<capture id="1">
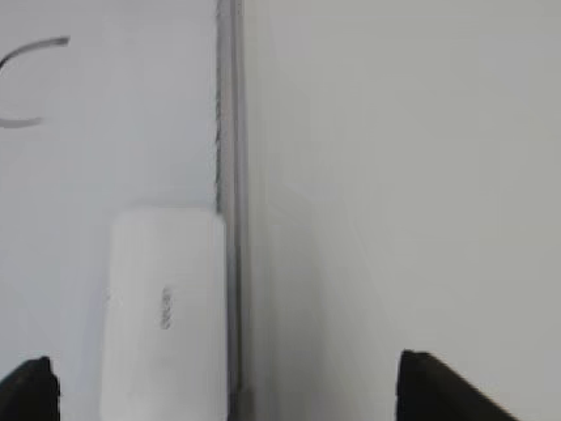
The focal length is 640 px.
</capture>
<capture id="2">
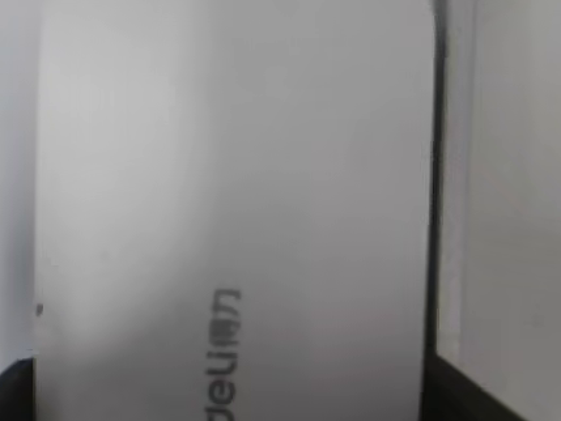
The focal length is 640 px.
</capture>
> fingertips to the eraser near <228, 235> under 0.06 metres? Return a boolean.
true
